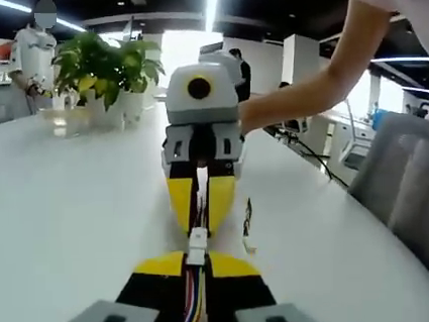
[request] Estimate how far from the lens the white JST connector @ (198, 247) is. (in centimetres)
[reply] 12.5 centimetres
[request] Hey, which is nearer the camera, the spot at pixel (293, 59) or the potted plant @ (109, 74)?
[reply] the potted plant @ (109, 74)
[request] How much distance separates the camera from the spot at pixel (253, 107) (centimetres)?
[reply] 33.5 centimetres
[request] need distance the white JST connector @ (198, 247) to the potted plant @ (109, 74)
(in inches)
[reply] 22.1 inches
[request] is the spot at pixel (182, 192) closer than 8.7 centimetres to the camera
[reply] no
